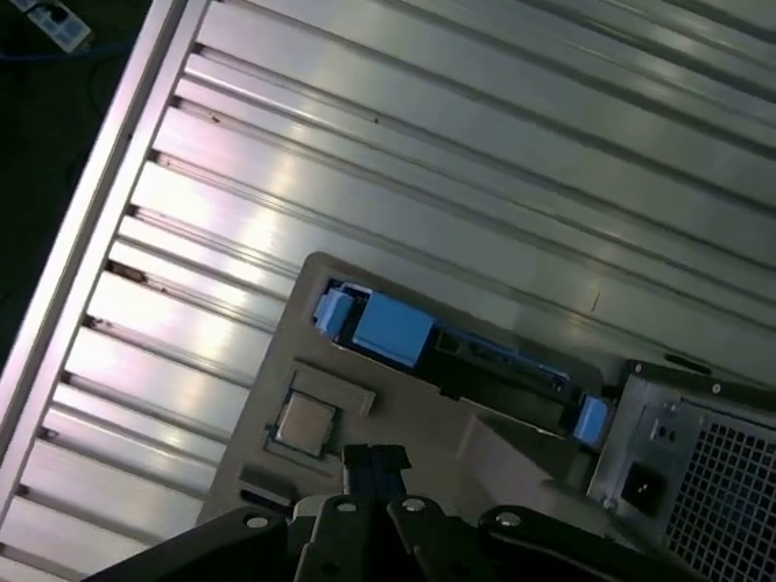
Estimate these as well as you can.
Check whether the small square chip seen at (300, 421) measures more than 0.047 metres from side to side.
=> no
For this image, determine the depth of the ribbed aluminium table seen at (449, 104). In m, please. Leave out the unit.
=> 0.375
